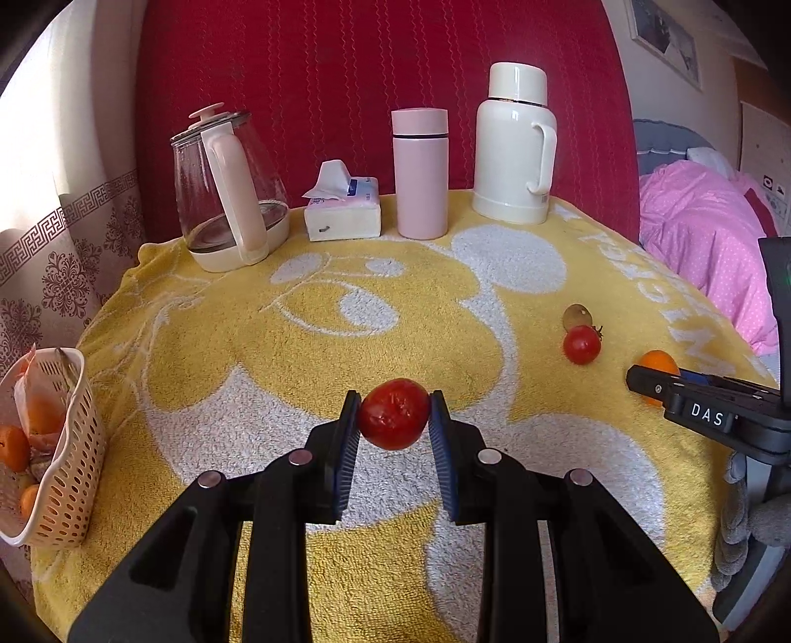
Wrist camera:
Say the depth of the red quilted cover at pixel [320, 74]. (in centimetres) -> 58.7 cm
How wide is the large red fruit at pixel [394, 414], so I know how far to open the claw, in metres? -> 0.024 m
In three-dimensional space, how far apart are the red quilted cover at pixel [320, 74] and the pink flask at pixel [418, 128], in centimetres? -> 58.5 cm
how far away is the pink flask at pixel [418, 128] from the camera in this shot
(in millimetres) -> 277 mm
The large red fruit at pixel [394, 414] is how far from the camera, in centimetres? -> 10.6 cm
